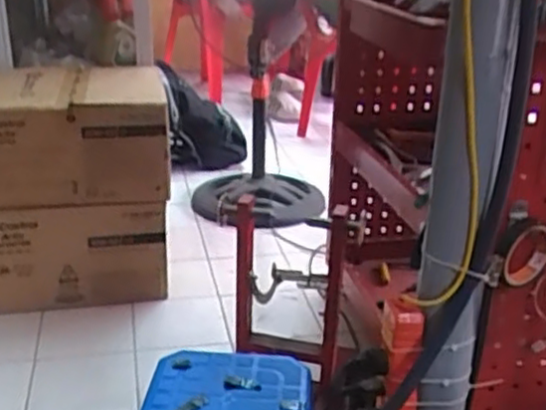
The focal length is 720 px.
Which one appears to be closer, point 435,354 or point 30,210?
point 435,354

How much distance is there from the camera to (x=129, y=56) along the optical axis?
1996mm

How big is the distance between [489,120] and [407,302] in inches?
9.59

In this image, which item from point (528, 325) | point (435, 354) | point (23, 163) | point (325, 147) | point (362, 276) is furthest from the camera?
point (325, 147)

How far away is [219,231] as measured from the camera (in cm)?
202.5

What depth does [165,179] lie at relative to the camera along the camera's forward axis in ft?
5.368

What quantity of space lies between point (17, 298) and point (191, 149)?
1.107 meters

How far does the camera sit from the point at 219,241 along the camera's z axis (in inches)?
78.25

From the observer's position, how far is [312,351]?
1.315m

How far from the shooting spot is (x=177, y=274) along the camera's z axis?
203.0 cm

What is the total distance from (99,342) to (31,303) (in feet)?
0.780

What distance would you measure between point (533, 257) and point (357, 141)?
0.708 m

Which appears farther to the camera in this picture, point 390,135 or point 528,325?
point 390,135

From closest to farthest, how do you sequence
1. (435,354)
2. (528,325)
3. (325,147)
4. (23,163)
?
(435,354), (528,325), (23,163), (325,147)

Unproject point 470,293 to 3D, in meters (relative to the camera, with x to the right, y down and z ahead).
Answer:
(0.228, 0.101, 0.839)

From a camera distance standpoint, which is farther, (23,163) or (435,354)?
(23,163)

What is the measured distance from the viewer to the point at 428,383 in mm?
914

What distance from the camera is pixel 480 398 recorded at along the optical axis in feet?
3.652

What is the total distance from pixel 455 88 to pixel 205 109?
6.508 feet

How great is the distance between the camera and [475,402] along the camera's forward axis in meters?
1.120

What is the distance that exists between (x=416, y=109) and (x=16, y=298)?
3.300 feet

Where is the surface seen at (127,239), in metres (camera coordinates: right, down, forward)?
(-0.337, 0.080, 1.652)

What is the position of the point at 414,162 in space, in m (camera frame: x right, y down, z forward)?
(0.290, -0.087, 1.492)
